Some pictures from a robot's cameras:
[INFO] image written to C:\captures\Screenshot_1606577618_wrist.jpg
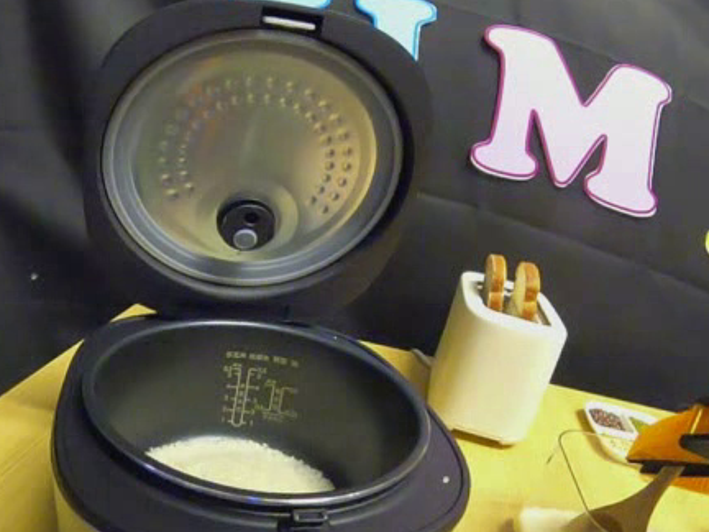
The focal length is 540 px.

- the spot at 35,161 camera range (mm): 766
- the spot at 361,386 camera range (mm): 359
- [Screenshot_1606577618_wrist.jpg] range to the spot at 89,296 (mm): 827
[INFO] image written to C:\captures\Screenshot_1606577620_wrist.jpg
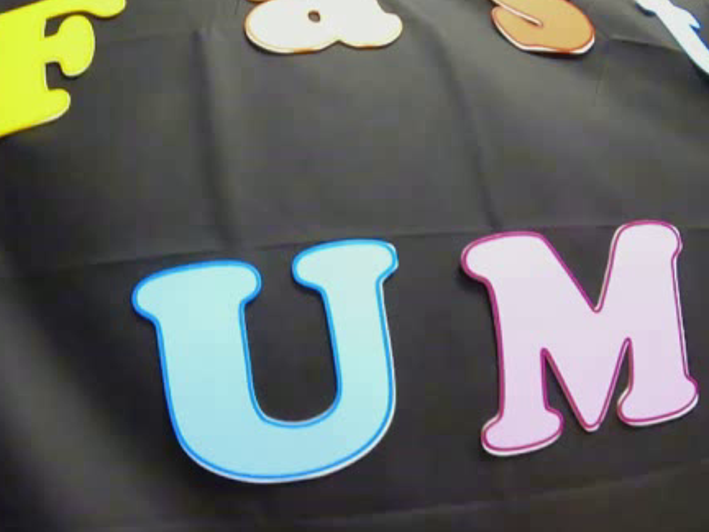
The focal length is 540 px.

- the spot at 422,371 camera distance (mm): 619
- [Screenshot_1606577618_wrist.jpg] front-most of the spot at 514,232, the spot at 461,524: spot at 461,524
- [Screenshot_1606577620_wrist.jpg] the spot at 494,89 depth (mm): 718
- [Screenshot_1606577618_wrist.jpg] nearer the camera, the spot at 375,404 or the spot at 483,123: spot at 375,404
